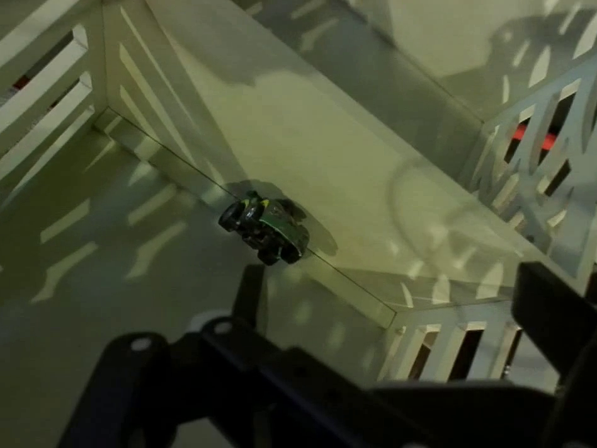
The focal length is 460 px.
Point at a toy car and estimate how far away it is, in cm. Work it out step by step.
Position in the image: (279, 227)
Opposite edges: (239, 200), (304, 255)
Size in the image = sqrt((304 - 239)^2 + (255 - 200)^2) = 85 px
Physical size ≈ 7.7 cm
Distance = focal length * physical size / size in the image = 460 * 7.7 / 85 = 41.7 cm
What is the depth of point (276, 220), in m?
0.386
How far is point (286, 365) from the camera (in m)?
0.093
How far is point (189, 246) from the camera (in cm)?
46.1
